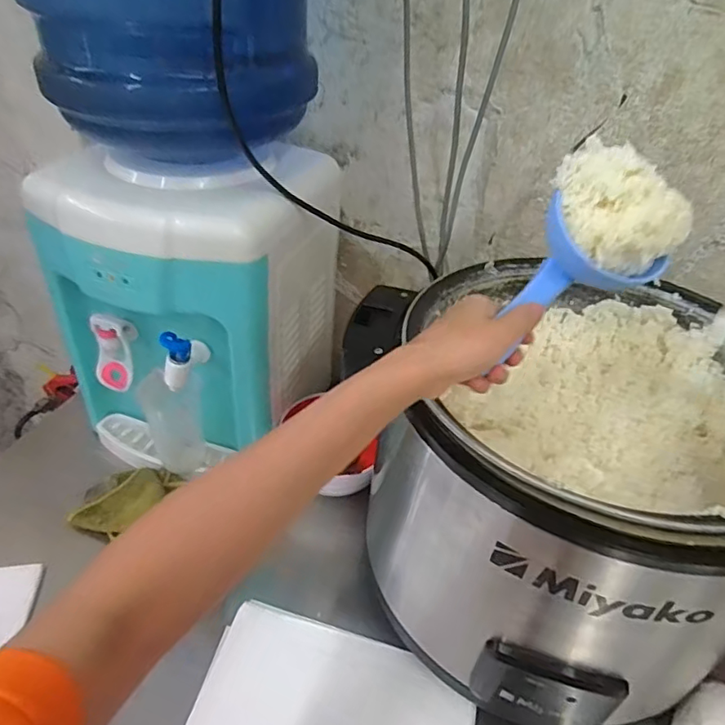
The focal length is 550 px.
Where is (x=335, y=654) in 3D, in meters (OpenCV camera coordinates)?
(-0.027, 0.295, 0.561)

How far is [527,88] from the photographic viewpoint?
59.3cm

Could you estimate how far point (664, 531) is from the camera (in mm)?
342

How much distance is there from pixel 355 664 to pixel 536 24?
2.202ft

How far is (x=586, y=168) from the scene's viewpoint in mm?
393

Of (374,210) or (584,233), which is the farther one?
(374,210)

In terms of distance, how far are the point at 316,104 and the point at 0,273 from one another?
808mm

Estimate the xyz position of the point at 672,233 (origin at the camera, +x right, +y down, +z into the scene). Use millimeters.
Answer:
(218, -91, 389)

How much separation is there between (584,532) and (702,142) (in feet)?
1.40

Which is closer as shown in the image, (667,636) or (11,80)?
(667,636)

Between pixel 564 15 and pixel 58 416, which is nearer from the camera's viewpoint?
pixel 564 15

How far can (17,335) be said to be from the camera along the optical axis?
3.880 ft

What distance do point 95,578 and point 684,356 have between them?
21.55 inches

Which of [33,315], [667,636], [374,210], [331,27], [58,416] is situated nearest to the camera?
[667,636]

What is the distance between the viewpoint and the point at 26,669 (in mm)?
225

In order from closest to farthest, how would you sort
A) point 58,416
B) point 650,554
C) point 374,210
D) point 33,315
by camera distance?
point 650,554, point 374,210, point 58,416, point 33,315

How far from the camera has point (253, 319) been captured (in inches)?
22.86

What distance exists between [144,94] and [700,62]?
528 millimetres

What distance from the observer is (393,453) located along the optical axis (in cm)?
51.3

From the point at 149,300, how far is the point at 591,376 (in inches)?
17.92

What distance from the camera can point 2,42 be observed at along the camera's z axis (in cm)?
82.7

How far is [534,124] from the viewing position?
61.1 cm

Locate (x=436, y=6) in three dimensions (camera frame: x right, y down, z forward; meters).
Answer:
(0.078, -0.376, 0.586)
